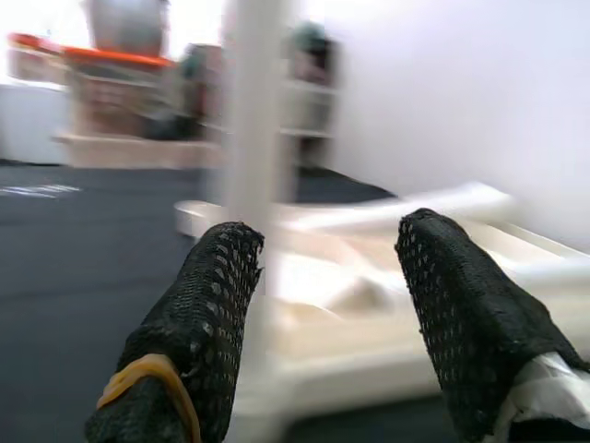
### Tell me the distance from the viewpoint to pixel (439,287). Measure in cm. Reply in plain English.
Pixel (439,287) sits 7.5 cm from the camera.

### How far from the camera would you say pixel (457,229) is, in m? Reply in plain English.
The z-distance from the camera to pixel (457,229) is 0.084 m.

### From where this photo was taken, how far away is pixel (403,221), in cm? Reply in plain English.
The camera is separated from pixel (403,221) by 9.9 cm.

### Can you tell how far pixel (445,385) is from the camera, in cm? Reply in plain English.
Along the camera's viewing axis, pixel (445,385) is 7.1 cm out.

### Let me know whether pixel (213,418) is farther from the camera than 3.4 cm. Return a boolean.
true

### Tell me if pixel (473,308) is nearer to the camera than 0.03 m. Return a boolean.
false

